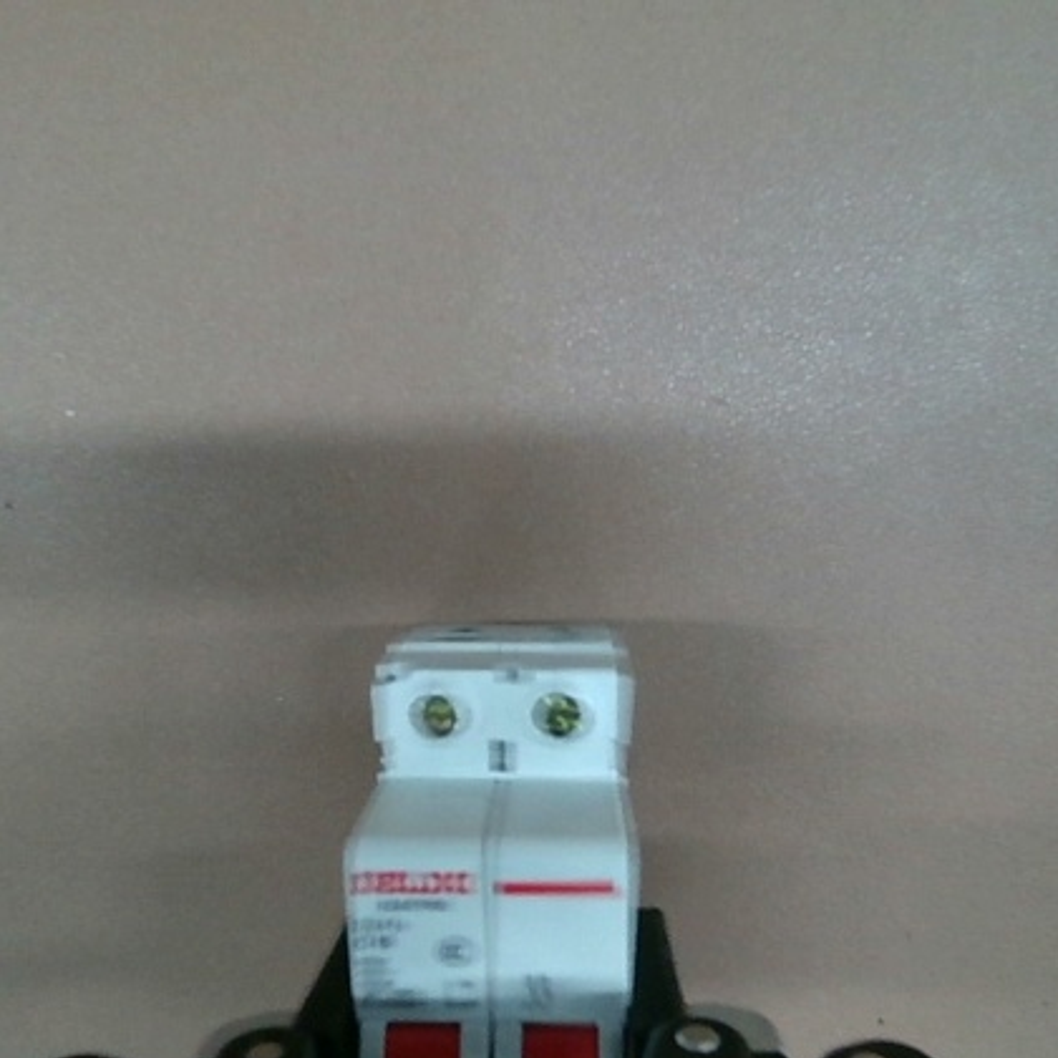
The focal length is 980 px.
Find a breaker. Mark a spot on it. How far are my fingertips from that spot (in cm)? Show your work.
Where the fingertips would meet: at (503, 963), depth ≈ 16.4 cm
Breaker: at (492, 857), depth ≈ 12.7 cm
Ahead = object depth - fingertip depth = 12.7 - 16.4 = -3.7 cm
Right of the fingertips ≈ 0.1 cm
Down from the fingertips ≈ -2.7 cm
Straight-line distance = √(ahead² + right² + down²) = √((-3.7)² + 0.1² + (-2.7)²) = 4.6 cm
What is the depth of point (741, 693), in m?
0.18
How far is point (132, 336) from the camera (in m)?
0.17
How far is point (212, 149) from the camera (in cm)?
16.3
